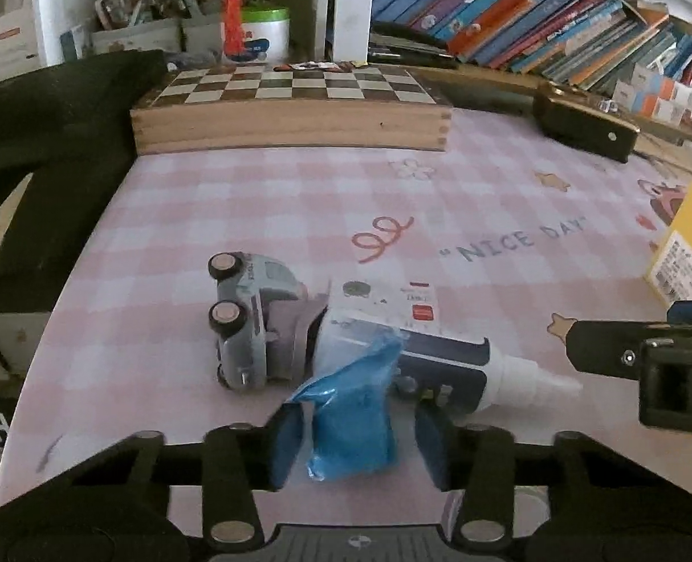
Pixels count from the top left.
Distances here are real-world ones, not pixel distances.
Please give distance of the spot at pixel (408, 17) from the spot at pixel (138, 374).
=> 534 millimetres
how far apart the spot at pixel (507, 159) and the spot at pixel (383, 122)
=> 129 millimetres
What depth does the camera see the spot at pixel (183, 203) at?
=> 290 millimetres
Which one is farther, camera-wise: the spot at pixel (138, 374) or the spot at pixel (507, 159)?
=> The spot at pixel (507, 159)
